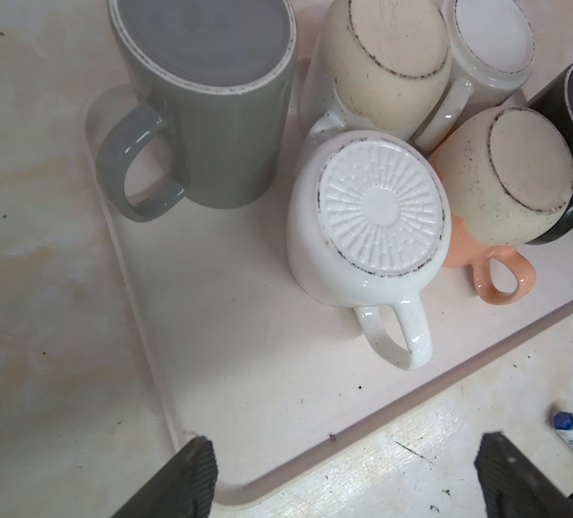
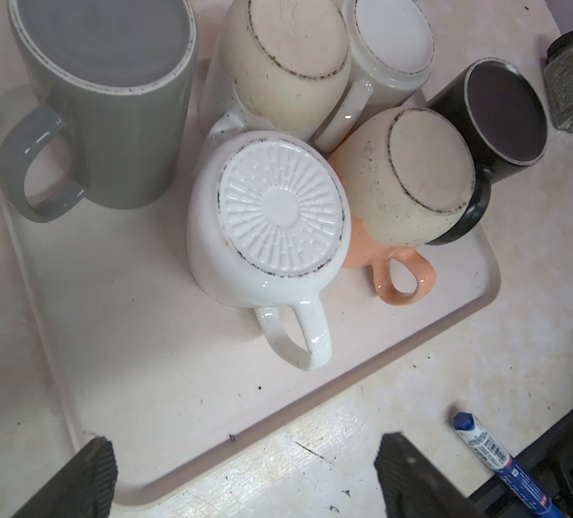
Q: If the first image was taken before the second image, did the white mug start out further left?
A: no
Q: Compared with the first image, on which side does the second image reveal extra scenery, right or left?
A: right
